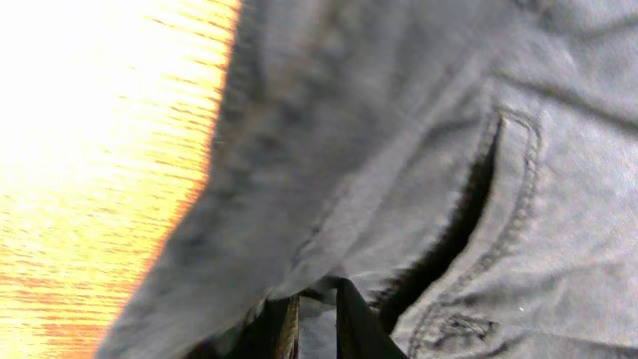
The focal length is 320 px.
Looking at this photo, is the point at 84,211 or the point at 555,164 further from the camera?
the point at 555,164

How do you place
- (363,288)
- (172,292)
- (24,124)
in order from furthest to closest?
1. (363,288)
2. (172,292)
3. (24,124)

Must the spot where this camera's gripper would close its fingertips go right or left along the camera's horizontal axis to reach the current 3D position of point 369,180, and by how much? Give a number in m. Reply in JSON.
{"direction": "right", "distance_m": 0.018}

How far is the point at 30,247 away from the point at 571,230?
0.20m

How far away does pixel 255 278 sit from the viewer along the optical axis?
106 mm

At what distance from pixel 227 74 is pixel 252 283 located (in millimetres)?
66

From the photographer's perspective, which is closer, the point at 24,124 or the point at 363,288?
the point at 24,124

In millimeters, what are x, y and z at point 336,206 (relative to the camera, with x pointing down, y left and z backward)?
(9, -6, -109)

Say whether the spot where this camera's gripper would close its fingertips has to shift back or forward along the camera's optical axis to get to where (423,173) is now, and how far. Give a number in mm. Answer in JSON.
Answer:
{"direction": "forward", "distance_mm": 22}

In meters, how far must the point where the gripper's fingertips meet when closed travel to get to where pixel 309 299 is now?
0.02

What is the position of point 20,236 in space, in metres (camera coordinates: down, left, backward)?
(0.015, 0.078, -0.084)

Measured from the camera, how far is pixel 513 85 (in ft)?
0.38

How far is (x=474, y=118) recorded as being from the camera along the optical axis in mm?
116

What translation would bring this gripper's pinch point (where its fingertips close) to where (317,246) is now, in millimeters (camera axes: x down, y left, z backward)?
(-11, 0, -16)

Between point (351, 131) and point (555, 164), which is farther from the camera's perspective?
point (555, 164)

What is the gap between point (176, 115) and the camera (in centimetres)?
8.6

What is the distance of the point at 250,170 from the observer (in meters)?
0.10

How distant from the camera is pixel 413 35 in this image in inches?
3.83

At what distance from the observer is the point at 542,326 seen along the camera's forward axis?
16.0cm

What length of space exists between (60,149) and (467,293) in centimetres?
15.1

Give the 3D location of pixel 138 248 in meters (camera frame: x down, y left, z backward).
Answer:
(0.020, 0.052, -0.092)

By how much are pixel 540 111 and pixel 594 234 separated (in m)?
0.07

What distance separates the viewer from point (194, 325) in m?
0.10

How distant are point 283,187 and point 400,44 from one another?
0.184ft

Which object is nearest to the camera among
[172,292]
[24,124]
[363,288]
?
[24,124]

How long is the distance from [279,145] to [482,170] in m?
0.08

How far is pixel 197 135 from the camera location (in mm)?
89
